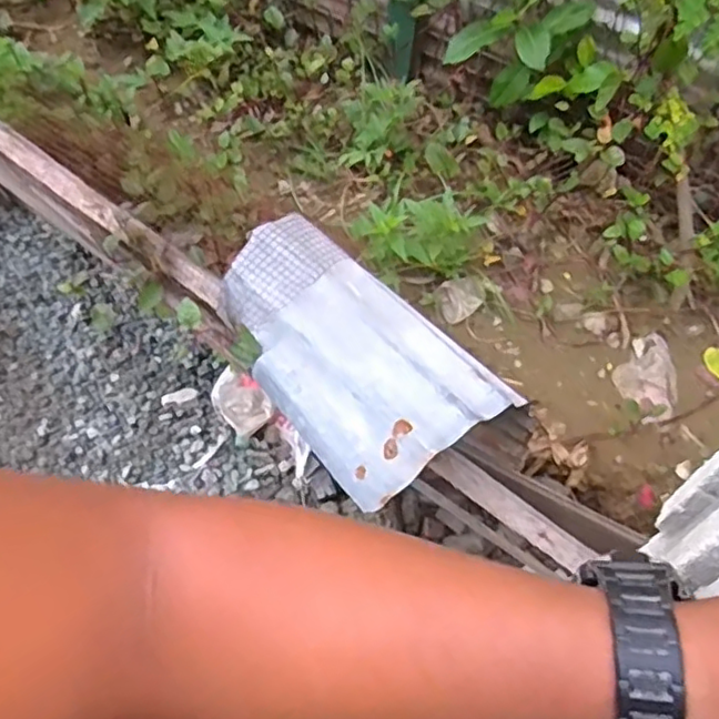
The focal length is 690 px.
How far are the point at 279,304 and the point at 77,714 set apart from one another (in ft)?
2.69

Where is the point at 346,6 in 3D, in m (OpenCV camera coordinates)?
(-0.032, -0.883, 1.719)

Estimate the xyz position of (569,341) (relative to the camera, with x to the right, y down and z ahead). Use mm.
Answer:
(424, -37, 1386)

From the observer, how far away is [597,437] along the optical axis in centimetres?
126.5

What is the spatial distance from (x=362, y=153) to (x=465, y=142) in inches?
9.73

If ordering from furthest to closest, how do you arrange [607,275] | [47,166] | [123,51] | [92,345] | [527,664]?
[123,51]
[92,345]
[607,275]
[47,166]
[527,664]

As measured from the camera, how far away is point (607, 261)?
4.591ft

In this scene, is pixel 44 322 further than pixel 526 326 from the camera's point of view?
Yes

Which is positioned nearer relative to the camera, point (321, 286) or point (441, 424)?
point (441, 424)

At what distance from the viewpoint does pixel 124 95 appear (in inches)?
62.72

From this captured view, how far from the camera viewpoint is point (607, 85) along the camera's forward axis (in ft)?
3.96

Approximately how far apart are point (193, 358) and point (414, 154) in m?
0.70

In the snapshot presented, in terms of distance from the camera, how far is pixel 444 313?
1.45 metres

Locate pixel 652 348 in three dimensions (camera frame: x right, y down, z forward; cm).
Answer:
(58.6, -2.1, 137.4)

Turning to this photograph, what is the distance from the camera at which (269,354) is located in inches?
41.31

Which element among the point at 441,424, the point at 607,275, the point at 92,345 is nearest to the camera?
the point at 441,424

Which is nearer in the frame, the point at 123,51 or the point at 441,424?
the point at 441,424

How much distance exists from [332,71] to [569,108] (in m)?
0.60

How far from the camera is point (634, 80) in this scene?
118.5cm

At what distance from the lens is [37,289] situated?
5.614 ft

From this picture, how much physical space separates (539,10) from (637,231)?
1.715 feet

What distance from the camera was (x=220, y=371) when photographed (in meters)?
1.59

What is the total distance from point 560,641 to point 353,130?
1549mm
